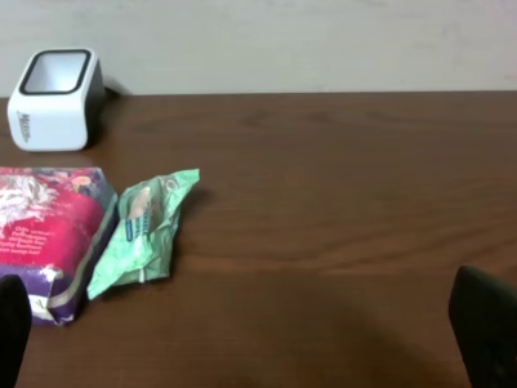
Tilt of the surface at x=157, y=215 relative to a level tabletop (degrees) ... 46 deg
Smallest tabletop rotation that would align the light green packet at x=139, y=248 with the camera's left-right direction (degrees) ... 81 deg
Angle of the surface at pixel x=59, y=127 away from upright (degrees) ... 1 deg
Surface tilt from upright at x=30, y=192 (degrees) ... 85 deg
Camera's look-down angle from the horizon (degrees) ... 37 deg
